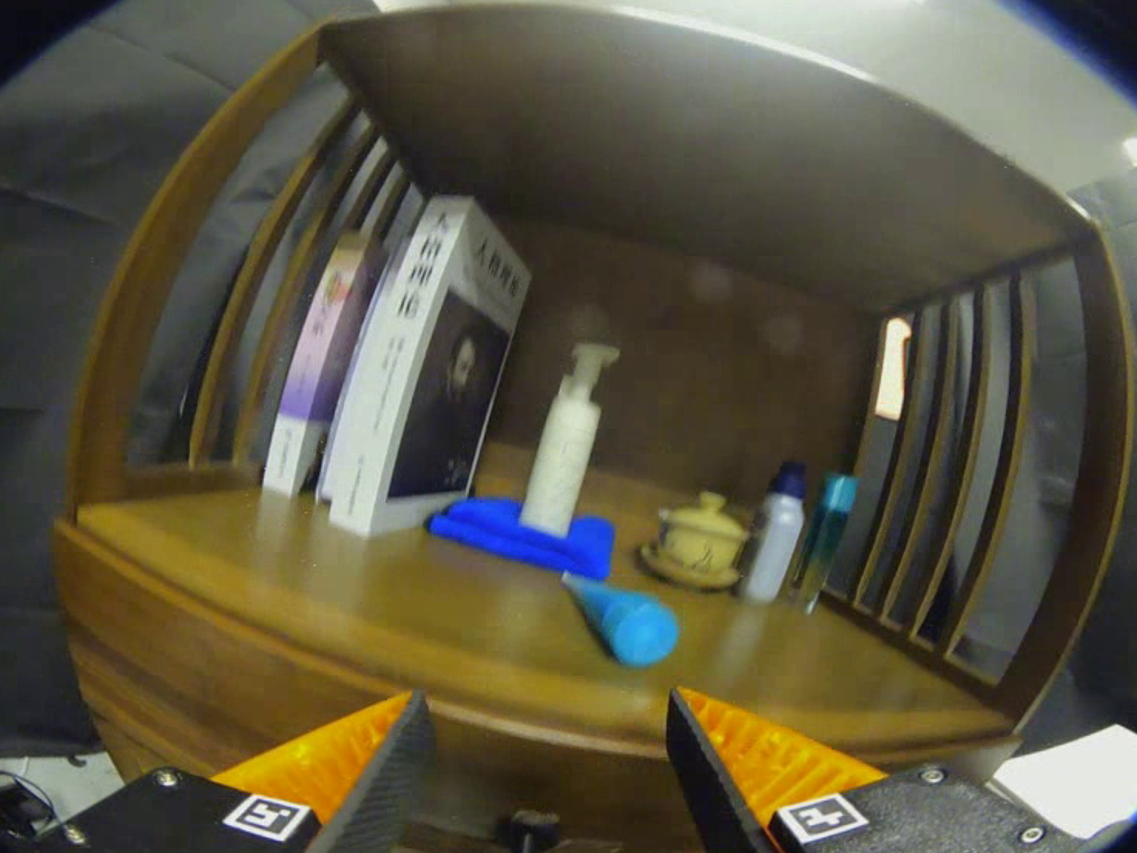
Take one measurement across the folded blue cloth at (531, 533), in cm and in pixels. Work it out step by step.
Actual span ≈ 13.1 cm
Opposite edges: (441, 512), (609, 552)
Span in the image = √((609 - 441)² + (552 - 512)²) = 173 px
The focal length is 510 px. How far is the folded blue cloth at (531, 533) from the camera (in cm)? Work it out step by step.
Distance = focal length · actual span / span in the image = 510 · 13.1 / 173 = 38.6 cm
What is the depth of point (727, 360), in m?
0.499
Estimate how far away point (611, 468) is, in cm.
51.4
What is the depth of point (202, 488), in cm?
28.3
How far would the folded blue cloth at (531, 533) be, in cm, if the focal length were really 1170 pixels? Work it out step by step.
Distance = focal length · actual span / span in the image = 1170 · 13.1 / 173 = 88.6 cm
